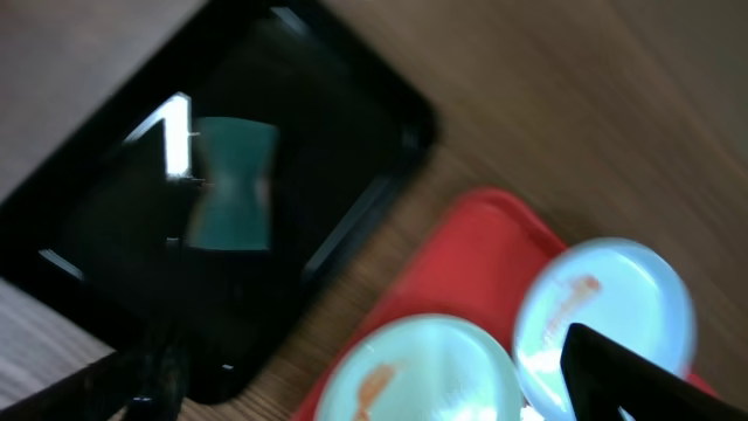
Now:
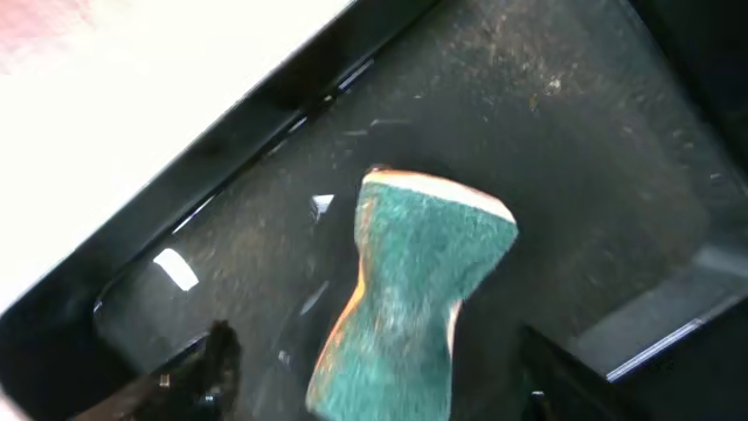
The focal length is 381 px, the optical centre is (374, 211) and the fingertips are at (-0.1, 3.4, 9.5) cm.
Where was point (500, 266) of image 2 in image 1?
[276, 150]
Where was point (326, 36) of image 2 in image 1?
[161, 53]
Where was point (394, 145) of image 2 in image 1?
[212, 108]
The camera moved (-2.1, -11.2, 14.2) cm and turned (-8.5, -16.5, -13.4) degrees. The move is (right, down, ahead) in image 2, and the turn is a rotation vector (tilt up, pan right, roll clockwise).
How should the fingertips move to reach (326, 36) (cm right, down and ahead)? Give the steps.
Match in image 1: (161, 53)
Lens distortion: too large to triangulate
Depth by eye ≈ 11.8 cm
Right of the camera = (x - centre x) · depth / focal length = (326 - 374) · 11.8 / 381 = -1.5 cm
Down from the camera = (y - centre y) · depth / focal length = (36 - 211) · 11.8 / 381 = -5.4 cm
Offset = (right, down, depth) - fingertips = (-1.5, -5.4, 11.8) - (-0.1, 3.4, 9.5) = (-1.4, -8.8, 2.3) cm
Between the fingers? no
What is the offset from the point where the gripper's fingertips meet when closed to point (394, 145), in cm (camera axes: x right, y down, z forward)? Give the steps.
Match in image 1: (212, 108)
Lens distortion: small
Without the rotation = (212, 108) rotated by (8.5, 16.5, 13.4) degrees = (358, 31)
Shift in y = 31 - 145 = -114 px
Pixels from centre = 31 - 211 = -180 px
Depth = (focal length · move down - pixels from centre · move ahead) / shift = (381 · (-11.2) - (-180) · 14.2) / (-114) = (-4267.2 - (-2556)) / (-114) = -1711.2 / (-114) = 15.0 cm
Right of the camera = (x - centre x) · depth / focal length = (394 - 374) · 15.0 / 381 = 0.8 cm
Down from the camera = (y - centre y) · depth / focal length = (145 - 211) · 15.0 / 381 = -2.6 cm
Offset = (right, down, depth) - fingertips = (0.8, -2.6, 15.0) - (-0.1, 3.4, 9.5) = (0.9, -6.0, 5.5) cm
Between the fingers? no
